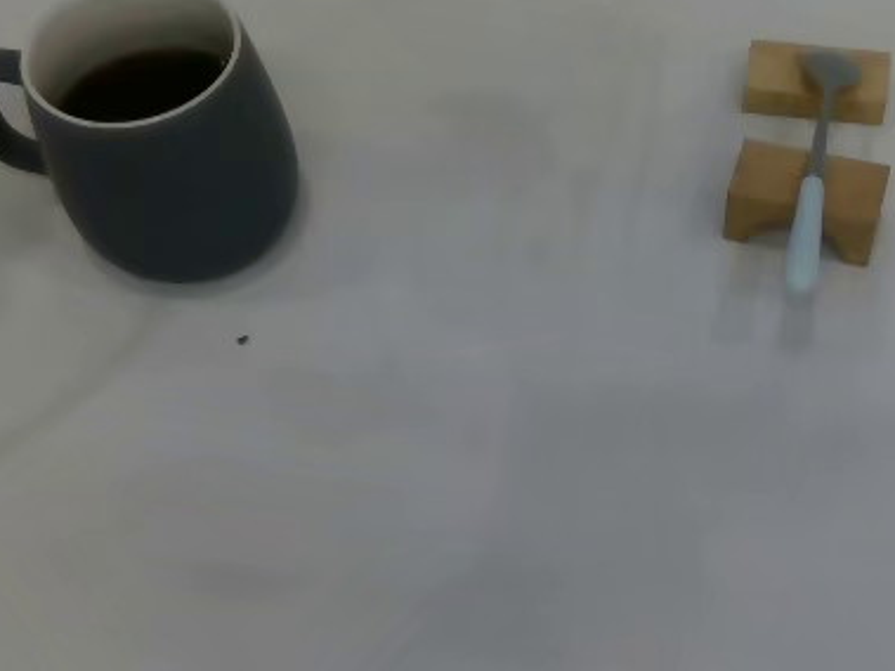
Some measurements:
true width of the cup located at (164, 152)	9 centimetres
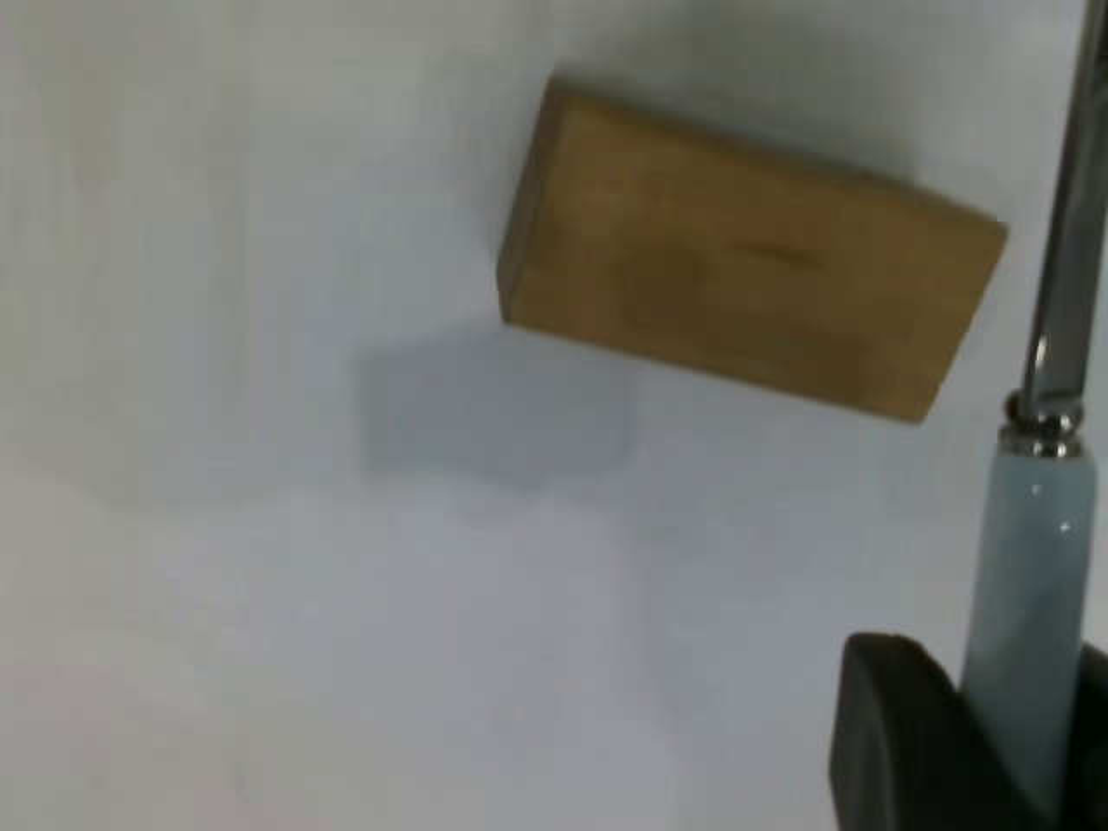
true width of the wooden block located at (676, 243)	3 centimetres
